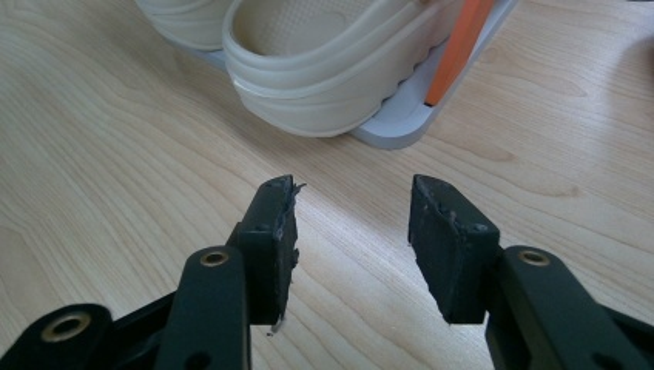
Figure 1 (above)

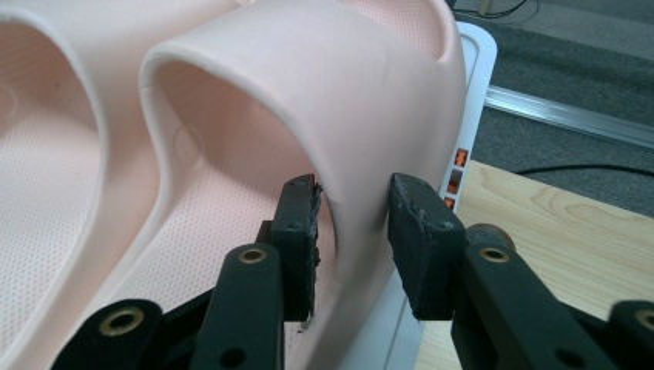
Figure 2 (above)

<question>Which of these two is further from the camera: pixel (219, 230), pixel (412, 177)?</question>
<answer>pixel (219, 230)</answer>
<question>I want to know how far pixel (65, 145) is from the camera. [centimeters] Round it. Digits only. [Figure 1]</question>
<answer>24</answer>
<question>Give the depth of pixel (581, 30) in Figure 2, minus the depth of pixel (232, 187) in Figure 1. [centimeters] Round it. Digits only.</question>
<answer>104</answer>
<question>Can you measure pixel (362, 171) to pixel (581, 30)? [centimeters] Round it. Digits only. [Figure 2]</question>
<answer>160</answer>
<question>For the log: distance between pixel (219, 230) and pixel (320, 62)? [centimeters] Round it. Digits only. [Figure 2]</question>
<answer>8</answer>
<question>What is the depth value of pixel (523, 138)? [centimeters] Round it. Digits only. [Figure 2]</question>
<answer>109</answer>
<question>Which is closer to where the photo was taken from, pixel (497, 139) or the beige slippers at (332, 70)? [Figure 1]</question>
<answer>beige slippers at (332, 70)</answer>
